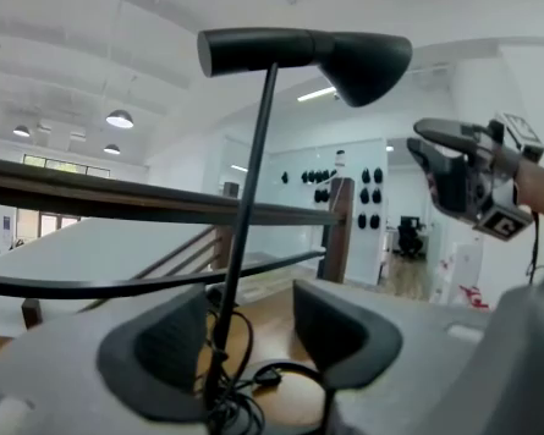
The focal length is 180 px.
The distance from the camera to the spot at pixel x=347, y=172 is 3.4 m.
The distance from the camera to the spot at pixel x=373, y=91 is 0.2 m.
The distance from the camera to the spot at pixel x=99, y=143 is 3.9 m.
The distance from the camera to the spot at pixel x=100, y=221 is 1.2 m.
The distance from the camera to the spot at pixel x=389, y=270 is 4.1 m.
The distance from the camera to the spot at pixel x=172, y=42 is 2.0 m.
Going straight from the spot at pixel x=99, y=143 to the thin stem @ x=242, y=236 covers 6.7 m.
